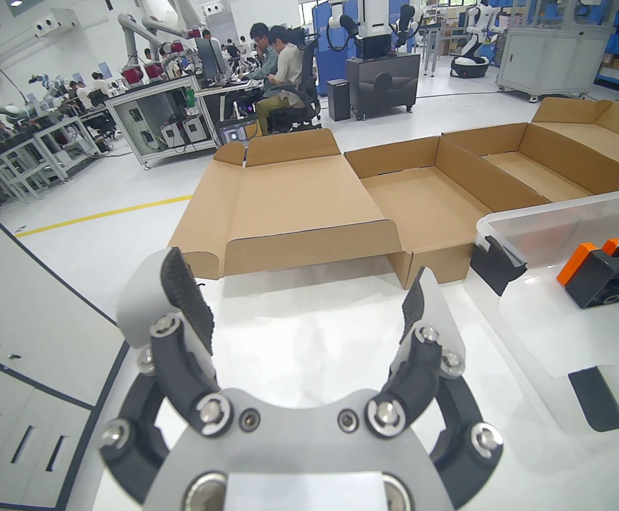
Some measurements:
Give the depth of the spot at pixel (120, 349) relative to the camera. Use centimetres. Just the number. 113.9
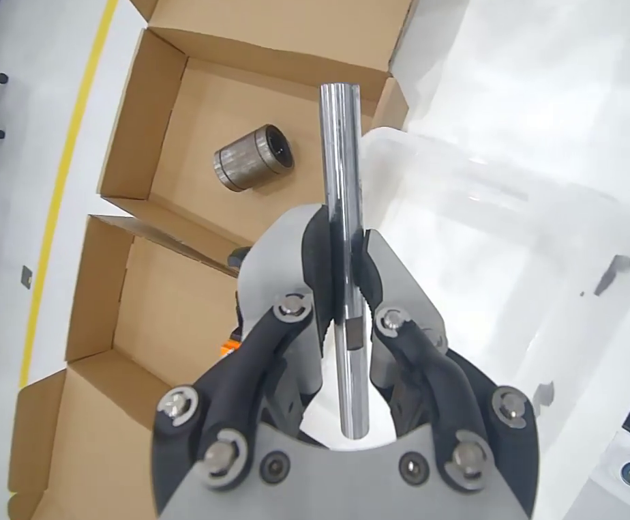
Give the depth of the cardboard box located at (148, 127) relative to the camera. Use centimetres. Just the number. 42.1
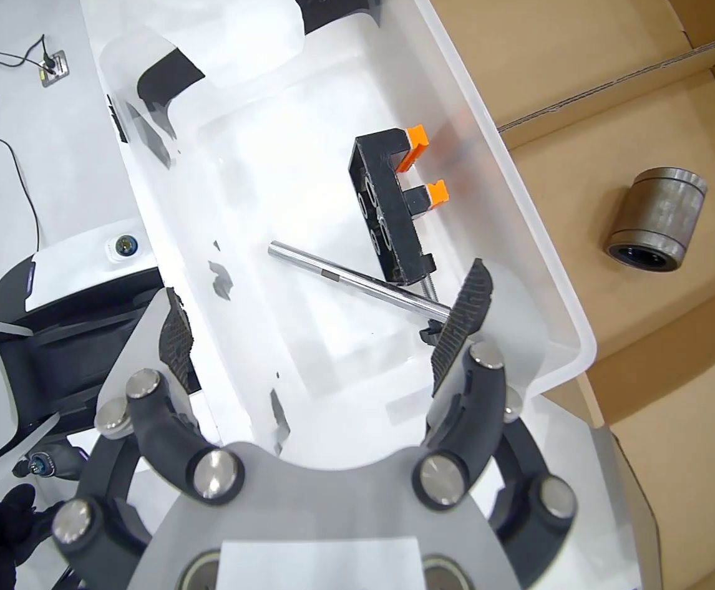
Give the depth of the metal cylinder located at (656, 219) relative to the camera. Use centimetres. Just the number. 22.7
